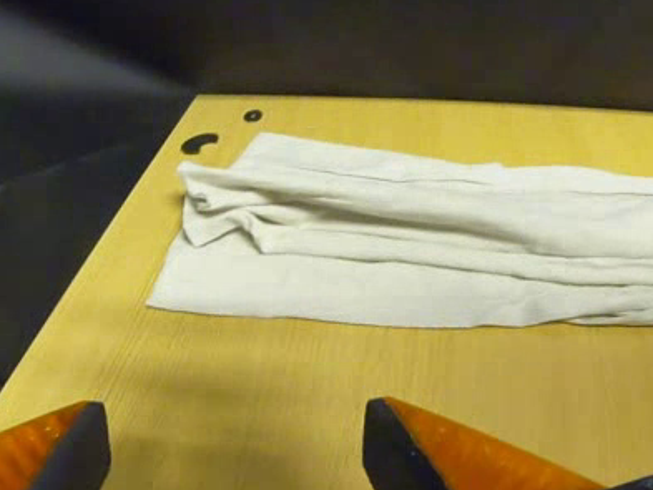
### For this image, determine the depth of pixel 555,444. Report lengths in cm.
30.4 cm from the camera.

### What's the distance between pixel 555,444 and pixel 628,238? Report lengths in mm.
Straight line: 227 mm.

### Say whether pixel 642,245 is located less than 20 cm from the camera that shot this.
No

